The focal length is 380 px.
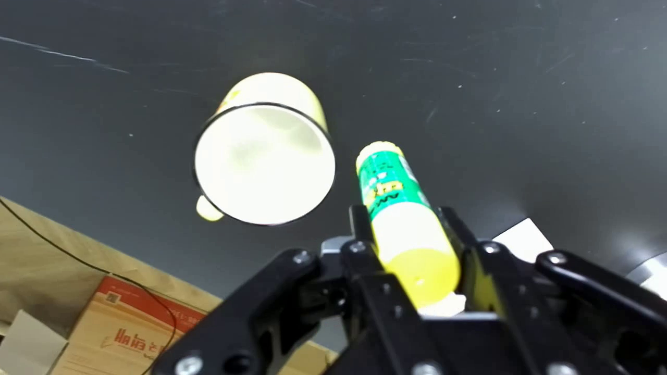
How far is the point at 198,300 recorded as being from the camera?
1475 mm

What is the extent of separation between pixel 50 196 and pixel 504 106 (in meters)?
0.418

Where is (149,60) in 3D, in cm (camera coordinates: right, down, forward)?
(-14.4, -10.0, 29.6)

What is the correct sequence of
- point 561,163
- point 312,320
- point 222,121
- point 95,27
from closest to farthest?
1. point 312,320
2. point 222,121
3. point 95,27
4. point 561,163

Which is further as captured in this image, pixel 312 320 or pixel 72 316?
pixel 72 316

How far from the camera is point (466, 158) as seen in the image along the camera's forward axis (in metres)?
0.362

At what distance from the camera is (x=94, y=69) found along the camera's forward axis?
0.296 meters

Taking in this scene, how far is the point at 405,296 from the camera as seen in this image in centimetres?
9.5

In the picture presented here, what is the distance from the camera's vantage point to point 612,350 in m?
0.104

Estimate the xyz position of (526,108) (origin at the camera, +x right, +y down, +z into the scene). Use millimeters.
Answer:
(169, -72, 339)

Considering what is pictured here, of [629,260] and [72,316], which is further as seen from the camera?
[72,316]

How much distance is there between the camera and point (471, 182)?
377mm

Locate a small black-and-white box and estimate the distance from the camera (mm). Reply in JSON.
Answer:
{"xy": [522, 240], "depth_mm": 410}

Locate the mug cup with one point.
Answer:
(266, 161)

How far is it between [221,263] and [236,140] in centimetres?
20.1

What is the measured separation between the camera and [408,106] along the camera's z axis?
1.083 ft

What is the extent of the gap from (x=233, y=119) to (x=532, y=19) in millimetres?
243

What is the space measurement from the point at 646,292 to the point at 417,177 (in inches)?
10.58

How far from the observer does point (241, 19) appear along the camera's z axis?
0.285 meters
